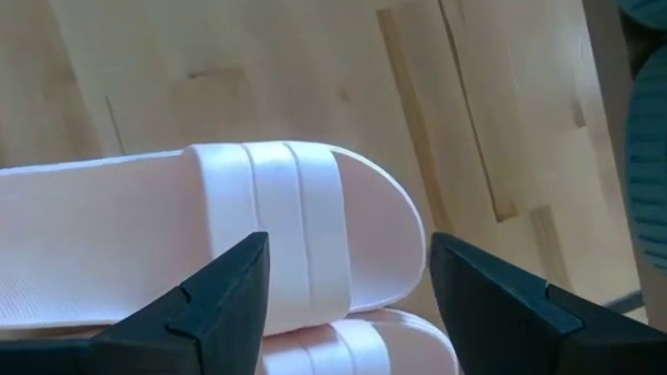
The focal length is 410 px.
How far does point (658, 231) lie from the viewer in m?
0.11

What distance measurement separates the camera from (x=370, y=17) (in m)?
0.26

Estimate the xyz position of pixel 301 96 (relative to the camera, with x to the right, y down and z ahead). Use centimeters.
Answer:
(-2.0, -5.5, 24.9)

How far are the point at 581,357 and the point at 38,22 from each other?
10.72 inches

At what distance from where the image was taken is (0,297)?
0.628 ft

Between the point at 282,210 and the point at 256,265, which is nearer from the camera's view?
the point at 256,265

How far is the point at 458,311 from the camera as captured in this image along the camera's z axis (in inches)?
3.58

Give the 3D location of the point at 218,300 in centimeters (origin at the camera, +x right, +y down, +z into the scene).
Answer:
(-1.9, 1.9, 7.0)

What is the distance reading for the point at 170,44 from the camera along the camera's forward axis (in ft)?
0.76

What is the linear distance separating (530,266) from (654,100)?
0.685 ft

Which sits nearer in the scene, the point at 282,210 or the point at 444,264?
the point at 444,264

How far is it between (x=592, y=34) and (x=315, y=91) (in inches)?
5.98

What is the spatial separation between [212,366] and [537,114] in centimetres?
28.3

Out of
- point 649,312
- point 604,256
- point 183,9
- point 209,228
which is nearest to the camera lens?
point 649,312

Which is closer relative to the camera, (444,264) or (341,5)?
(444,264)

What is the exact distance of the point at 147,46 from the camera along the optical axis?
0.23m

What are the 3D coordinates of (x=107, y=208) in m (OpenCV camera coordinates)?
(-0.113, 0.010, 0.203)

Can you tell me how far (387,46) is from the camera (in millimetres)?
259

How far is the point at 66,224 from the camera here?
20.0 cm

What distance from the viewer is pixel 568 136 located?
0.29 metres

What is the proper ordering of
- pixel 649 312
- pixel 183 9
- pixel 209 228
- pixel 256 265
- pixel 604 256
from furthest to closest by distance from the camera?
pixel 604 256
pixel 183 9
pixel 209 228
pixel 649 312
pixel 256 265

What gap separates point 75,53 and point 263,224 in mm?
145

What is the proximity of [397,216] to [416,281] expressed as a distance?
39mm
